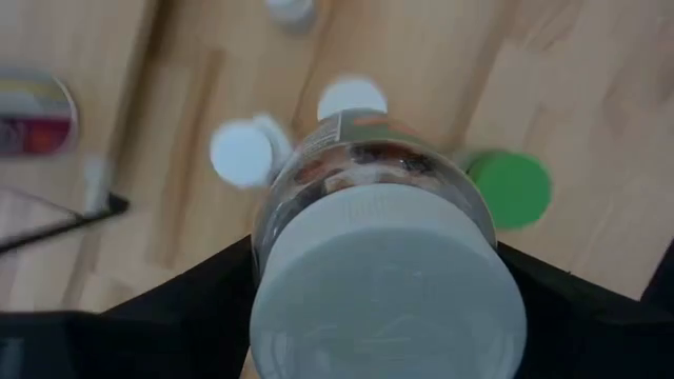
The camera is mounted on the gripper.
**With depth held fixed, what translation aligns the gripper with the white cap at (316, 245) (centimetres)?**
left by 1.4 and up by 2.7

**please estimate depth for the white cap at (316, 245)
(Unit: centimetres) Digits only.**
5.8

